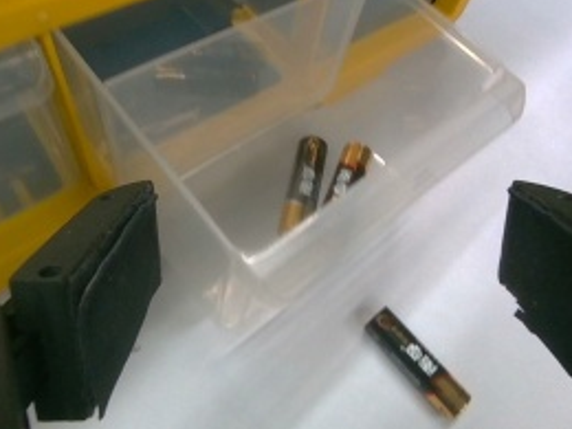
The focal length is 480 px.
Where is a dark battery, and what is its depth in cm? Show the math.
Pixel: (427, 375)
Opposite edges: (404, 375), (431, 352)
Size in the image = √((431 − 404)² + (375 − 352)²) = 35 px
True size ≈ 1.4 cm
Depth = focal length × true size / size in the image = 480 × 1.4 / 35 = 19.2 cm
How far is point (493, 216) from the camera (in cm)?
25.7
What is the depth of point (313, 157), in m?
0.213
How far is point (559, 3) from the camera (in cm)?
37.9
